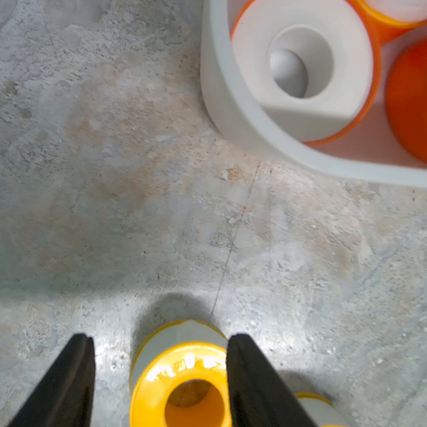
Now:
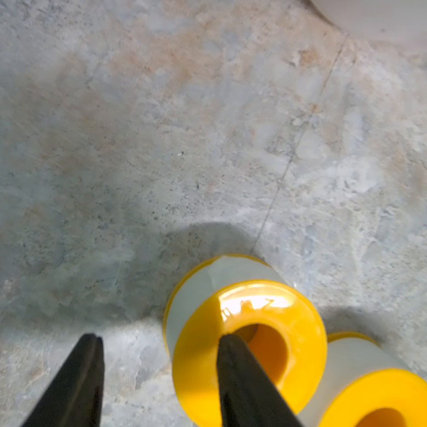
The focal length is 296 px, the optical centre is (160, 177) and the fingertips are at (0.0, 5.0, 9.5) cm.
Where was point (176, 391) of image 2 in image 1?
out of view
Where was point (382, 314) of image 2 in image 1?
[331, 374]
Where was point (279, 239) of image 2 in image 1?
[229, 314]
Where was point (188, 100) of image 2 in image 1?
[146, 213]
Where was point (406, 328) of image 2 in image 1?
[356, 387]
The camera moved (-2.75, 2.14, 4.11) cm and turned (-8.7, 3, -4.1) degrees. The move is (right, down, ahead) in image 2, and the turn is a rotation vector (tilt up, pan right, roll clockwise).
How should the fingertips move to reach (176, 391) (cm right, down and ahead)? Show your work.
Match in image 1: out of view, so can't triangulate
Estimated depth ≈ 9.4 cm
Right of the camera ≈ 0.5 cm
Down from the camera ≈ 6.4 cm
Offset = (right, down, depth) - fingertips = (0.5, 6.4, 9.4) - (0.0, 5.0, 9.5) = (0.5, 1.4, -0.1) cm
Between the fingers? maybe
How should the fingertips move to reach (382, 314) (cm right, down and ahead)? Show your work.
Match in image 1: (331, 374)
Lens distortion: small
With the camera's turn undone = (331, 374) rotated by (8.7, -3, 4.1) degrees = (287, 320)
Parallax in x = 287 - 382 = -95 px
Pixels from centre = 287 - 160 = 127 px
Depth = (focal length * move right - pixels from centre * move ahead) / parallax = (296 * (-2.75) - 127 * 4.11) / (-95) = (-814 - 521.97) / (-95) = -1335.97 / (-95) = 14.1 cm
Right of the camera ≈ 10.6 cm
Down from the camera ≈ 6.1 cm
Offset = (right, down, depth) - fingertips = (10.6, 6.1, 14.1) - (0.0, 5.0, 9.5) = (10.6, 1.1, 4.6) cm
Between the fingers? no
